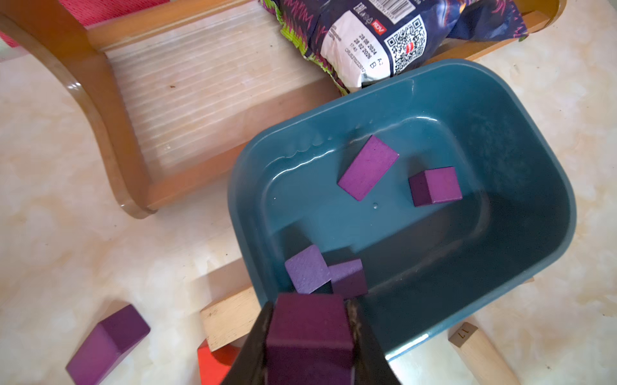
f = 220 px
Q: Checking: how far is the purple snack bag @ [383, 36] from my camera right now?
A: approx. 0.169 m
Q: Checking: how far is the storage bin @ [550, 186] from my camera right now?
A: approx. 0.164 m
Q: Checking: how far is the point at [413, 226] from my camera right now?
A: approx. 0.216 m
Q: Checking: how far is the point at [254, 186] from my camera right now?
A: approx. 0.193 m
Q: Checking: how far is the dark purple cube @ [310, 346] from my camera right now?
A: approx. 0.065 m
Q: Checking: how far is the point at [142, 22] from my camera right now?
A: approx. 0.222 m
